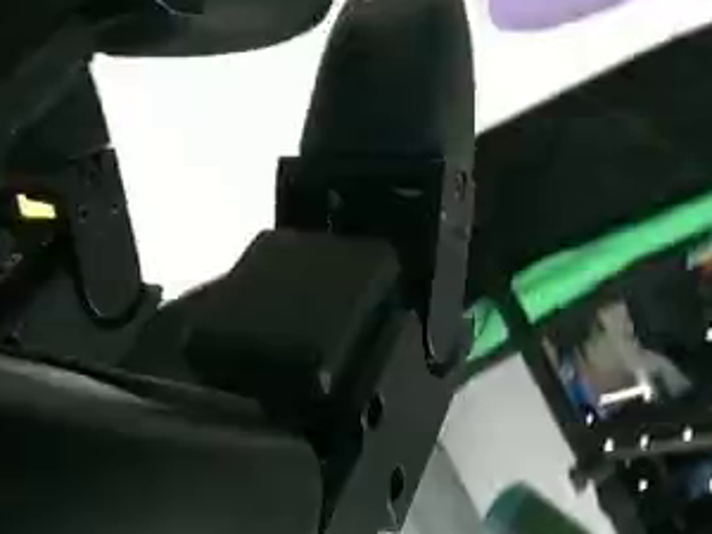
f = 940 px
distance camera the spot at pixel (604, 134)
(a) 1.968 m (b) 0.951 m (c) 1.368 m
(b)

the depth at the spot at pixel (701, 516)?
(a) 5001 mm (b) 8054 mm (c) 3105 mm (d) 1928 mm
(a)

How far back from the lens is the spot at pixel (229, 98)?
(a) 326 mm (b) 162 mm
(a)

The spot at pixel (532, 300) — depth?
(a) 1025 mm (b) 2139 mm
(a)

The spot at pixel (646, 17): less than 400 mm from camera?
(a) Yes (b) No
(b)

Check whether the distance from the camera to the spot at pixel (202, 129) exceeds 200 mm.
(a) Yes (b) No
(a)

